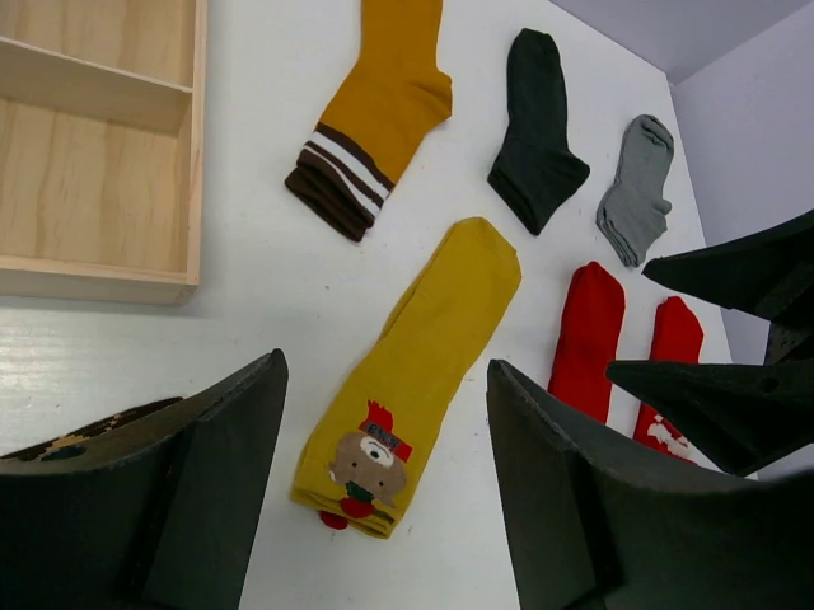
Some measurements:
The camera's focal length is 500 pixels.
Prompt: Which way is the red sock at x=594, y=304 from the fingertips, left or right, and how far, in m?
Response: Right by 0.195 metres

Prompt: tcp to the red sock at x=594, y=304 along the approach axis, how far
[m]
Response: 0.246 metres

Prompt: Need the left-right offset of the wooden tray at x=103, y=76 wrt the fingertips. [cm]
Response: Left by 15.7 centimetres

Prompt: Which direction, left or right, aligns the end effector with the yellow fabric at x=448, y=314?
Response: Right

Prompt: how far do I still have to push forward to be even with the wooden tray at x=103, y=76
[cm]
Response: 17.7 centimetres

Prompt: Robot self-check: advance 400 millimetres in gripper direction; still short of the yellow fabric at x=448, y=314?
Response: No

